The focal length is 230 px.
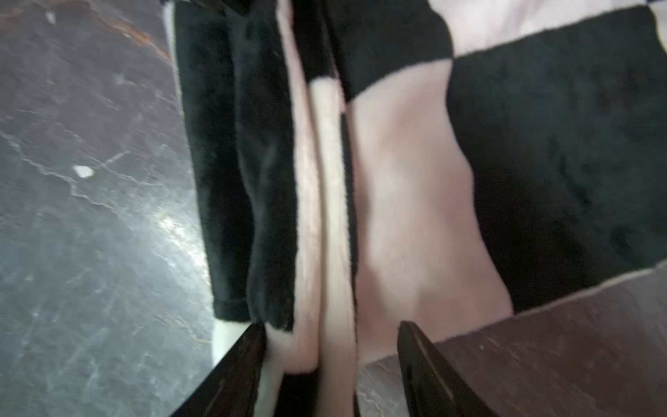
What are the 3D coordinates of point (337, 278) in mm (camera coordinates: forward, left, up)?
(95, -3, -28)

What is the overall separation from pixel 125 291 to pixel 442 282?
0.578 ft

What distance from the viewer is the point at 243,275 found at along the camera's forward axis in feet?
0.346

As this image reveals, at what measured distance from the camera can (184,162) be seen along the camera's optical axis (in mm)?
136

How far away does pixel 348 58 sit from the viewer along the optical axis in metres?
0.129

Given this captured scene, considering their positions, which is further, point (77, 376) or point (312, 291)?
point (77, 376)

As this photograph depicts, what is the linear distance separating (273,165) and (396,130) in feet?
0.233

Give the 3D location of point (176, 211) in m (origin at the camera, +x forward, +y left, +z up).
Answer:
(0.135, 0.088, -0.003)

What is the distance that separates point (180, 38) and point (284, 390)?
154 millimetres

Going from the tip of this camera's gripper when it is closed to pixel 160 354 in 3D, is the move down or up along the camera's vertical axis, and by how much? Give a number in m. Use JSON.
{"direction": "down", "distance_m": 0.028}

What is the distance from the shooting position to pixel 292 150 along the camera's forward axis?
0.100 m

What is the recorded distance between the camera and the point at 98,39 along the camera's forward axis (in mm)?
133

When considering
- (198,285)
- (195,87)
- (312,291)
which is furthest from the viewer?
(198,285)

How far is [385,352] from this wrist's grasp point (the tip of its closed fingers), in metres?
0.052

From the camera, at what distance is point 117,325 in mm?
131

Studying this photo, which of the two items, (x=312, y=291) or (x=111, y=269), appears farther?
(x=111, y=269)

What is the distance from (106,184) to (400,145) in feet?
0.546

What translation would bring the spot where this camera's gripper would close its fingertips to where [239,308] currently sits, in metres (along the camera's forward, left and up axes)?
(0.008, 0.041, 0.008)

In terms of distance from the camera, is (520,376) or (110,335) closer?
(110,335)

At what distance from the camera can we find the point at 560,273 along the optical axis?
5.25 inches

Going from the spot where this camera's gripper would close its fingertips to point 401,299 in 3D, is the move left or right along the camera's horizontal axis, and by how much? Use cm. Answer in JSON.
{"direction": "right", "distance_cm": 3.8}

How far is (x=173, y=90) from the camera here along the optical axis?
136 millimetres

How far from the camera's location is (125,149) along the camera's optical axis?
13.3 cm

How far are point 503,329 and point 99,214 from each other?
25.3 centimetres

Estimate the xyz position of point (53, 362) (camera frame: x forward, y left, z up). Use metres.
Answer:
(0.127, 0.150, -0.080)

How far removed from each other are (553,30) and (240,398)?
0.239 m

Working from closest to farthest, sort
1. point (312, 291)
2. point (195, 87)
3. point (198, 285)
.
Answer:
point (312, 291)
point (195, 87)
point (198, 285)
